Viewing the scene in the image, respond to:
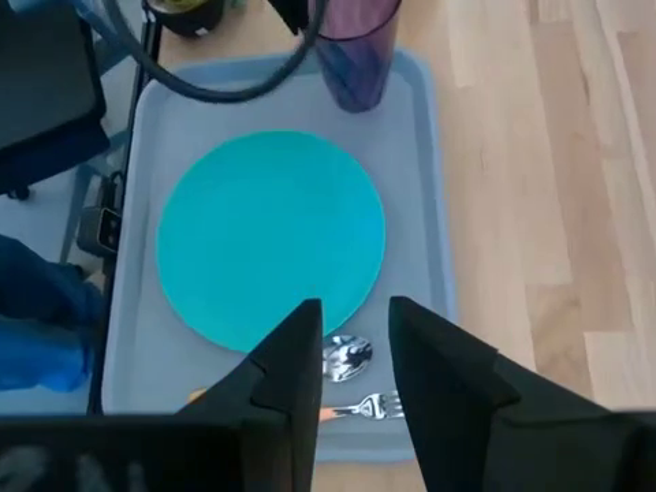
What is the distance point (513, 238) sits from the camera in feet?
1.544

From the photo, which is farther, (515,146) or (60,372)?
(60,372)

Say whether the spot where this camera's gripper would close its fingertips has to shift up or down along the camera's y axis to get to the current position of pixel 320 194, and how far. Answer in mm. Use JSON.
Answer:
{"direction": "up", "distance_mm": 76}

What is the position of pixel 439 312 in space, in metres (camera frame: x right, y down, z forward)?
(0.112, 0.067, 0.445)

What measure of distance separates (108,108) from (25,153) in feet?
0.694

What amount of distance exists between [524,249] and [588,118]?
6.92 inches

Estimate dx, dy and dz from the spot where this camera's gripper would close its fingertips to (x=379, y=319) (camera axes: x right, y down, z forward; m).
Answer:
(0.046, 0.058, 0.350)

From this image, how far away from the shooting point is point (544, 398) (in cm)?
6.2

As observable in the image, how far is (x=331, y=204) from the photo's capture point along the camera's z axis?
49.4 cm

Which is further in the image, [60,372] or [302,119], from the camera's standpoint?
[60,372]

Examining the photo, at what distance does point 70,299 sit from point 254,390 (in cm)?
126.6

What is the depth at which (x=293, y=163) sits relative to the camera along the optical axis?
51.3 centimetres

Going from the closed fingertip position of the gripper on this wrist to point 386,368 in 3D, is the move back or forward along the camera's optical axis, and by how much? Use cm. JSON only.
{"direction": "forward", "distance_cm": 33.5}

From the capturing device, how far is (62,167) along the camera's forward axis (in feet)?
3.310

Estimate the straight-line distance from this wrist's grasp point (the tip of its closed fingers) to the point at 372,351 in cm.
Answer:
35.5

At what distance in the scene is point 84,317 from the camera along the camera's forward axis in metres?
1.195

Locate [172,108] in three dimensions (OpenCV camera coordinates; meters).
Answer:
(-0.203, -0.179, 0.568)

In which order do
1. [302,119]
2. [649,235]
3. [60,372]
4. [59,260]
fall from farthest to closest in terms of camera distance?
[59,260] → [60,372] → [302,119] → [649,235]

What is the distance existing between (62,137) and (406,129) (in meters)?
0.799

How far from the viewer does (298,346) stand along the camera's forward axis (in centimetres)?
7.8

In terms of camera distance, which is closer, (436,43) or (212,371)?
(212,371)

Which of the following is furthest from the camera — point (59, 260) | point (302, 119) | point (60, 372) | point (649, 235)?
point (59, 260)

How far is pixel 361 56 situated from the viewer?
394 mm

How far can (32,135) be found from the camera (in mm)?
924

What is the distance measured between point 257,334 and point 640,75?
520 mm

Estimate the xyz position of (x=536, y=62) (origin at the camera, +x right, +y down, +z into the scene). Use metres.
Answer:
(0.249, -0.220, 0.529)

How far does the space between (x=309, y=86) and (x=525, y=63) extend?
262mm
